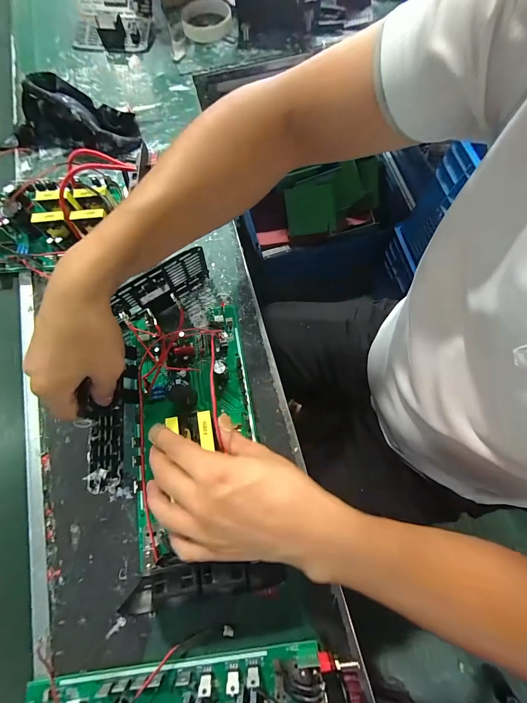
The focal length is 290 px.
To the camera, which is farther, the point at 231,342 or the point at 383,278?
the point at 383,278

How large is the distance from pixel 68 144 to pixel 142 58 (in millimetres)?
219

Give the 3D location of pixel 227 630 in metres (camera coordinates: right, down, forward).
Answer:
(-0.034, 0.255, 0.271)

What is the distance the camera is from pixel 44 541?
29.1 centimetres

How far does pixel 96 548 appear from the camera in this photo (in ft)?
0.945

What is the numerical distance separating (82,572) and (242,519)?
0.204 meters

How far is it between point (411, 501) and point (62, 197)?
2.194ft

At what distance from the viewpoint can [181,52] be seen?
48.7 centimetres

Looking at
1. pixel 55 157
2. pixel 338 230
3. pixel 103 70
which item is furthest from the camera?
pixel 338 230

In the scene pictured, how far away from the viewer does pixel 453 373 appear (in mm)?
307

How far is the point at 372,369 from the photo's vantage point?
45.0 cm

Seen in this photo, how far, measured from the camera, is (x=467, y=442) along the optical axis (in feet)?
1.029

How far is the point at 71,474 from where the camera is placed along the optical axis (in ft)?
1.005

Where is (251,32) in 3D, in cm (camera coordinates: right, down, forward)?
(-2.1, -52.8, 47.9)

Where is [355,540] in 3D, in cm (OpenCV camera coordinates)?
(6.1, 12.7, 20.3)

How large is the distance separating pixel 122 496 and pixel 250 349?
0.209 metres

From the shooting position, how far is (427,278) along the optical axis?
30.0 cm

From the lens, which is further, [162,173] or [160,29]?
[160,29]

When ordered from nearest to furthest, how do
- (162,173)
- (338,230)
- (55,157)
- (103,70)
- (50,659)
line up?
(162,173)
(50,659)
(55,157)
(103,70)
(338,230)

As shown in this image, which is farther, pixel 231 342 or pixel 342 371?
pixel 342 371

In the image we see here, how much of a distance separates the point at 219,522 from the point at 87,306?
178 millimetres

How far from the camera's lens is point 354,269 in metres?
1.126

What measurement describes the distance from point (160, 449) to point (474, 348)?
1.017 feet
